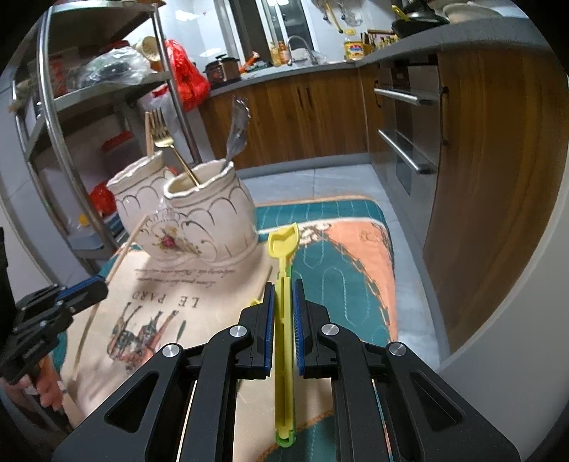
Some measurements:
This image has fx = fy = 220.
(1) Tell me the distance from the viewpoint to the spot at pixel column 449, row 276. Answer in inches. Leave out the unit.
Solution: 18.0
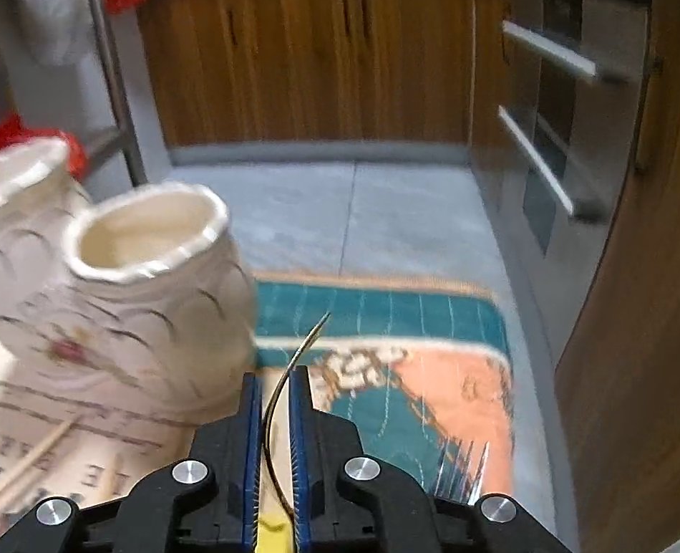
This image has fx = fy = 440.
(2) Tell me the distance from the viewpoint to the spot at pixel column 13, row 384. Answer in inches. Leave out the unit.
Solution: 8.9
